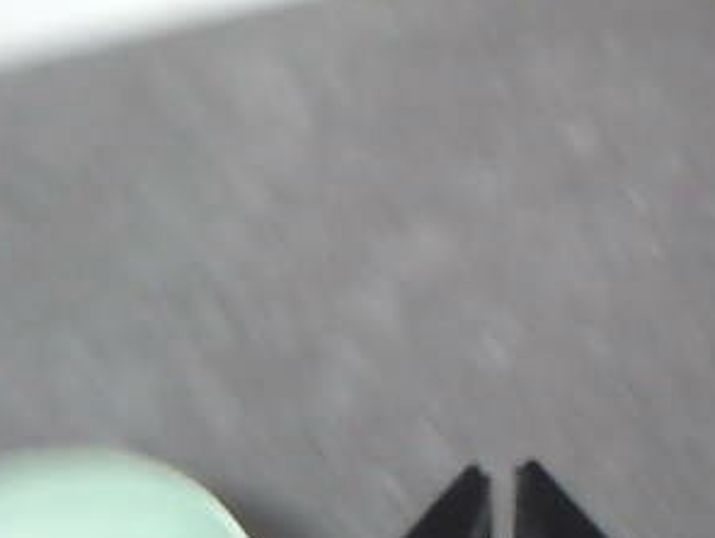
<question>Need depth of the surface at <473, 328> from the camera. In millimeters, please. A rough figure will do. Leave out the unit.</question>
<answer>382</answer>
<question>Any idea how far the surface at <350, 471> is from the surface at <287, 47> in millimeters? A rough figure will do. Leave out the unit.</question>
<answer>399</answer>
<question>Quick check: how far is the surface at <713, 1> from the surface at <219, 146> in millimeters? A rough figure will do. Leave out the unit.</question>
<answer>268</answer>
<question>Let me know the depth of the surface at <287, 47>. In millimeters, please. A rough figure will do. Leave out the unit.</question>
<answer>686</answer>
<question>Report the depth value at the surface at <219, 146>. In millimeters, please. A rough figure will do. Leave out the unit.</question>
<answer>587</answer>
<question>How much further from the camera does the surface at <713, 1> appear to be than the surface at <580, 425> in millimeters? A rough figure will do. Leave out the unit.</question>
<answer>217</answer>
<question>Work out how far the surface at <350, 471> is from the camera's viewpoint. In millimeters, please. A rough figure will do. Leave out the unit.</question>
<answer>343</answer>
